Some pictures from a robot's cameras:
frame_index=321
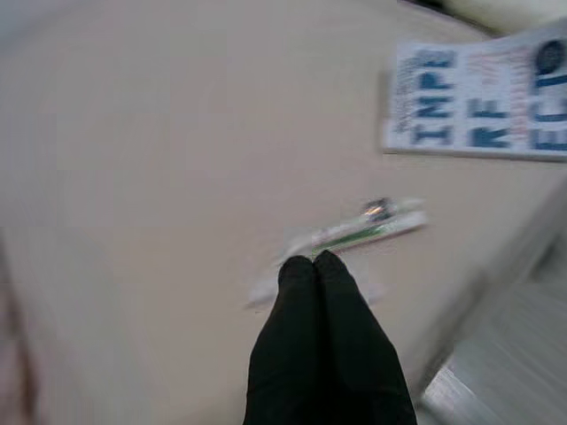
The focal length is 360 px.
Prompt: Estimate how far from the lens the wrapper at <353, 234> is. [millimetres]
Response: 356 mm.

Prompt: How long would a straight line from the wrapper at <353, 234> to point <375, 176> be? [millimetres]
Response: 75 mm.

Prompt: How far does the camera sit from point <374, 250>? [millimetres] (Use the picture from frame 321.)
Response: 350 mm.

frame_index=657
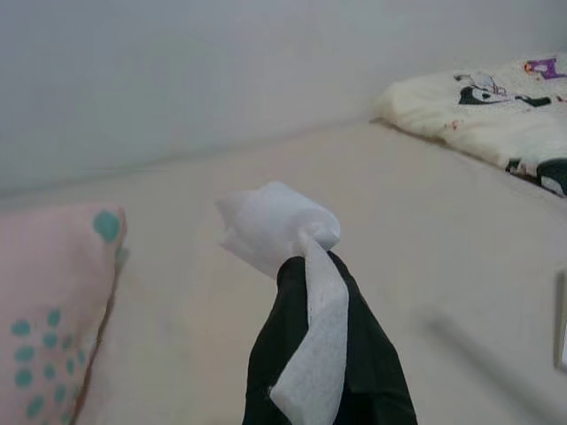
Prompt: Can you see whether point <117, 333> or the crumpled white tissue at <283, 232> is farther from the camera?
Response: Point <117, 333>.

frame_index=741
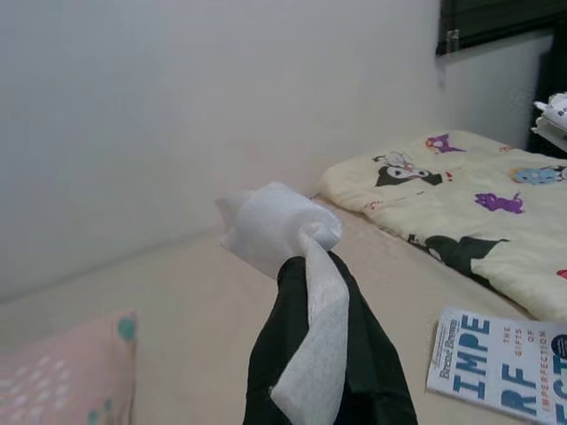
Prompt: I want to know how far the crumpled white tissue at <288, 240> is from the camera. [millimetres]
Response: 117 mm.

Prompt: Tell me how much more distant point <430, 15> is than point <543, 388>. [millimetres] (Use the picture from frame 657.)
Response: 553 mm.

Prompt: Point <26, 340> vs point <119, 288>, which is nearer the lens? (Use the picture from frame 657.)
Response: Point <26, 340>.

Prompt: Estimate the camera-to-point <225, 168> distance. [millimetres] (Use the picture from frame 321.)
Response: 425 mm.

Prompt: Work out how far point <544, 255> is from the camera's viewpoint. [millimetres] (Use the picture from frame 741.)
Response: 667 mm.

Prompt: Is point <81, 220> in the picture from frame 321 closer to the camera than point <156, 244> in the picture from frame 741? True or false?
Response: True.

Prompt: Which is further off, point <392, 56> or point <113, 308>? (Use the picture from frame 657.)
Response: Point <392, 56>.

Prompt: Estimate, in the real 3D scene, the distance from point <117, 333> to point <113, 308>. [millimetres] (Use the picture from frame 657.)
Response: 42 mm.

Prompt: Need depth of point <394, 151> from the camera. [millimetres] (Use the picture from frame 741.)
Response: 1129 mm.

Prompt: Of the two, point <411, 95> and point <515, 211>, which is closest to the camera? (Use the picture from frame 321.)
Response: Point <515, 211>.

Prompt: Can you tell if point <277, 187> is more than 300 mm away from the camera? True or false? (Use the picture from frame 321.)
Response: True.

